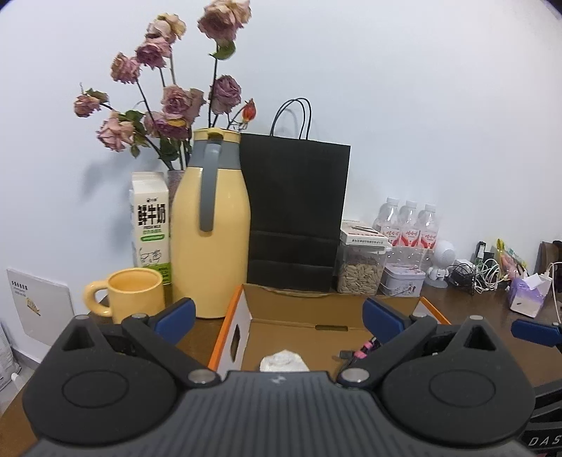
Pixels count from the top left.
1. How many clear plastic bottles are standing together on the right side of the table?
Three bottles
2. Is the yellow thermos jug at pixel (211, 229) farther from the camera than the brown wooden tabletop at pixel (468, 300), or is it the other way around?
brown wooden tabletop
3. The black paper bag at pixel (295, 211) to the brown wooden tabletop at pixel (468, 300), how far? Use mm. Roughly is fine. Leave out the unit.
540
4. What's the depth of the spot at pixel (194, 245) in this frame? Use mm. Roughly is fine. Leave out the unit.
390
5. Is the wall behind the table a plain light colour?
Yes, it is.
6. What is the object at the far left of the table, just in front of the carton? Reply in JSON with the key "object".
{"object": "yellow mug"}
